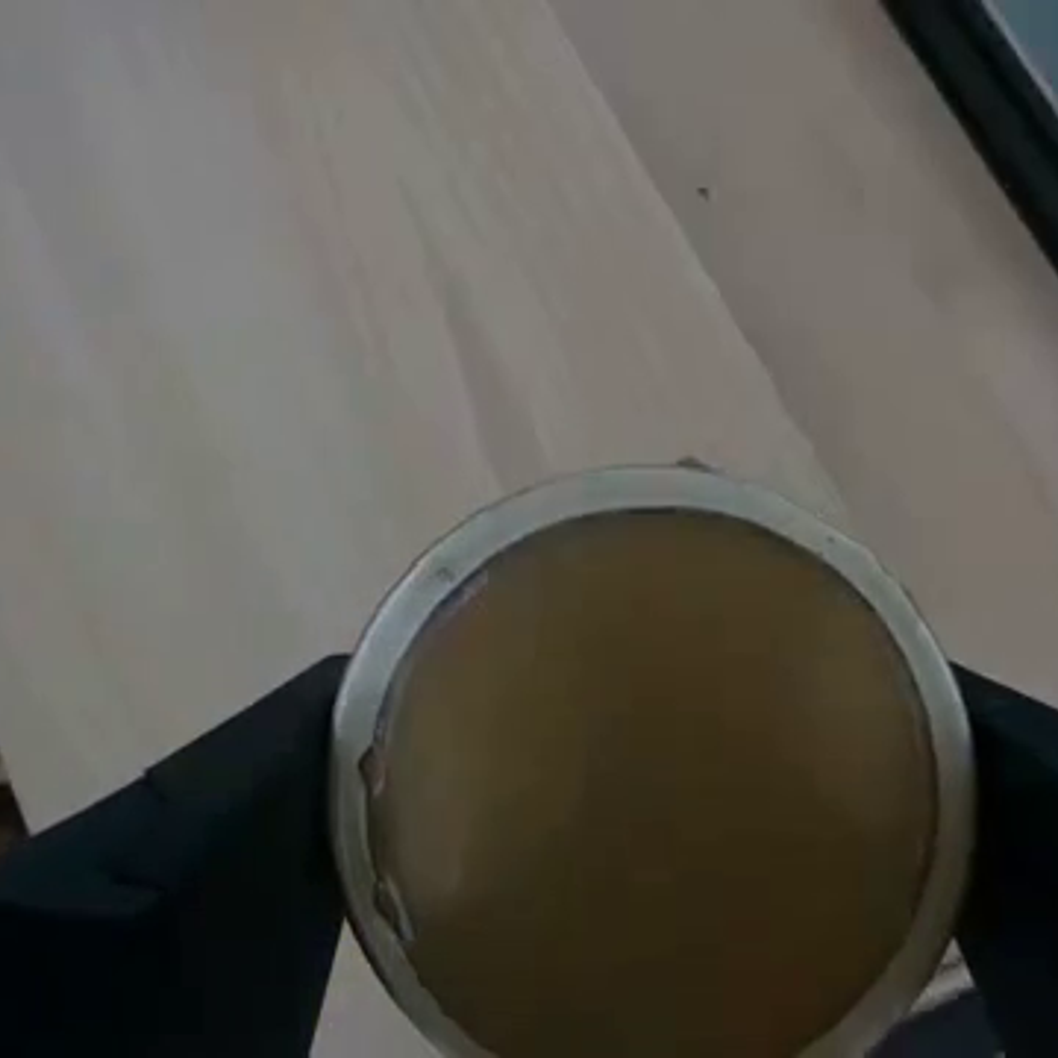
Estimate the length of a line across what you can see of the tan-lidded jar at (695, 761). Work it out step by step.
True size ≈ 5.7 cm
Edges: (330, 761), (971, 761)
Size in pixels = 971 − 330 = 641 px
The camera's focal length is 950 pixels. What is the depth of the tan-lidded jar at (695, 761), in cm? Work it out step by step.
Distance from the camera = focal length × true size ÷ size in pixels = 950 × 5.7 ÷ 641 = 8.4 cm
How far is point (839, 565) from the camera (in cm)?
8.4
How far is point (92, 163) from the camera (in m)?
0.237
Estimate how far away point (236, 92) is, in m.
0.233
